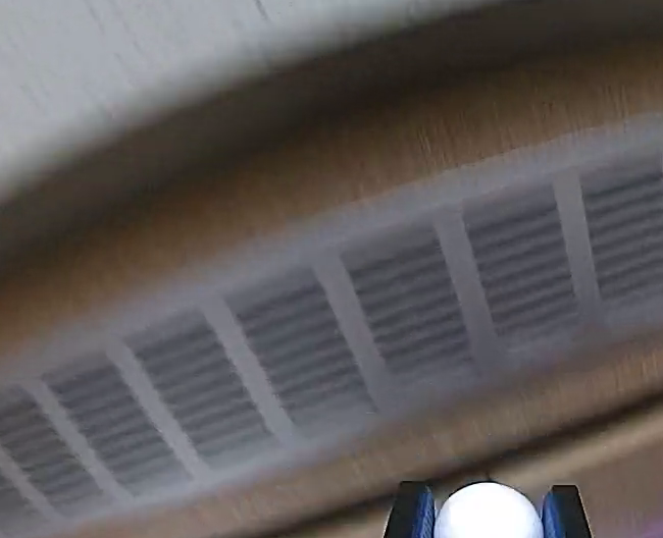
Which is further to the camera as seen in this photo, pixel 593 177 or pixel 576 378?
pixel 576 378

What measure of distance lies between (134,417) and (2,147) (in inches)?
4.14

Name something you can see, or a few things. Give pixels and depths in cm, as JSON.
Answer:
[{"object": "long slatted vent", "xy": [441, 298], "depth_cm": 19.4}, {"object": "white ball", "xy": [489, 533], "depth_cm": 10.6}]

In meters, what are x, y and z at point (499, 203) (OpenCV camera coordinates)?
(0.049, -0.020, 0.182)

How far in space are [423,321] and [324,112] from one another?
0.073 m

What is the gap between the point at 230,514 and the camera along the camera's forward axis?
0.230 m

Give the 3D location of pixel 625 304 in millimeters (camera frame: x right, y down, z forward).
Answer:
(100, 11, 198)

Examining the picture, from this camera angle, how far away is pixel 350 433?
216 mm

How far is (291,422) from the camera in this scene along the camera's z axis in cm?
21.2

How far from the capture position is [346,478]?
0.225m

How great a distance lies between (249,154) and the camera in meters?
0.174

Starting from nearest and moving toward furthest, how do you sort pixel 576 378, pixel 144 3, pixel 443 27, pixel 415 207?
pixel 144 3 < pixel 443 27 < pixel 415 207 < pixel 576 378

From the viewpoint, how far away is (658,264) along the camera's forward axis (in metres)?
0.192

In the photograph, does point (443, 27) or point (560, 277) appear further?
point (560, 277)

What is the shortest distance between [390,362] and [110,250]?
0.097m

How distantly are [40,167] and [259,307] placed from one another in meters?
0.080

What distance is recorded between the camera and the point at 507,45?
0.163 m

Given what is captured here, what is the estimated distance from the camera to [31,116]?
14.2 centimetres
